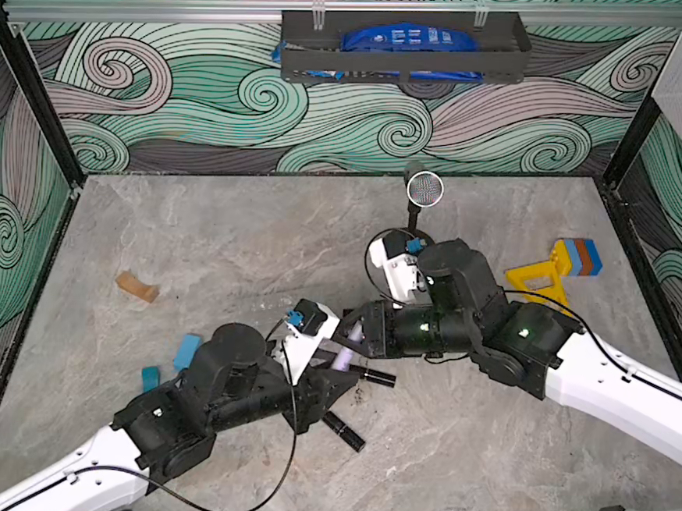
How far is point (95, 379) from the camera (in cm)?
93.2
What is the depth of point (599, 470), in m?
0.845
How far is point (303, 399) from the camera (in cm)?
63.6
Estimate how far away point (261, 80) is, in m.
1.109
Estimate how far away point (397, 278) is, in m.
0.685
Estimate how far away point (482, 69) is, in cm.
91.3
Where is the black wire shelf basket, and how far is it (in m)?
(319, 47), 0.941 m
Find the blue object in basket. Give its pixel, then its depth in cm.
(383, 38), 94.5 cm
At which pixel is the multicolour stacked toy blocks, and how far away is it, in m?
(584, 257), 1.059 m
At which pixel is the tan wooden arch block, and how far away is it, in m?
(126, 280), 1.053 m
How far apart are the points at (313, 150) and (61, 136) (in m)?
0.521
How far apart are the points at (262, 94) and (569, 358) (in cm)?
79.8
